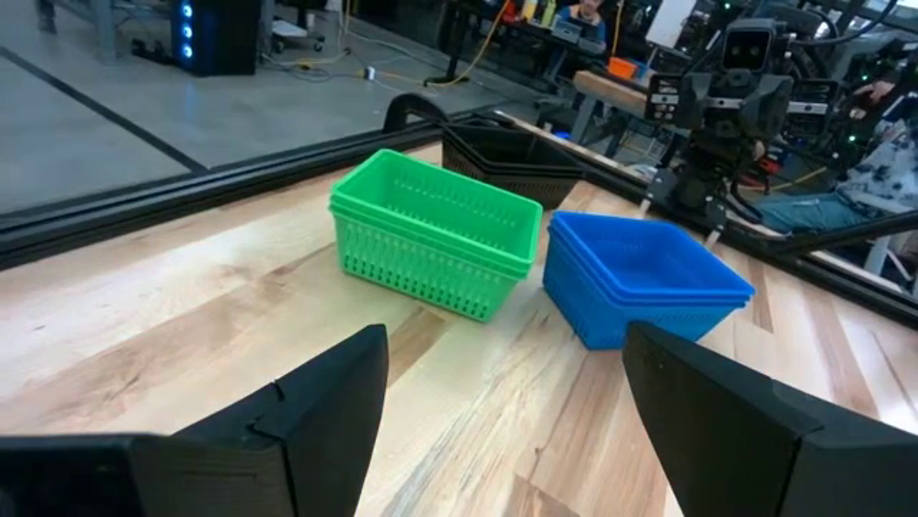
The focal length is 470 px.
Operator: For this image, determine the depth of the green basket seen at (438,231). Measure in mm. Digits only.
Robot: 323
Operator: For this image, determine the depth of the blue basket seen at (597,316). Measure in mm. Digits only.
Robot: 365
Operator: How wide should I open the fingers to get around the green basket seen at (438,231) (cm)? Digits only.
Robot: 14.8
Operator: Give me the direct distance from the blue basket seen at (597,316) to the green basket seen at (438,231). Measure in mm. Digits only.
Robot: 144
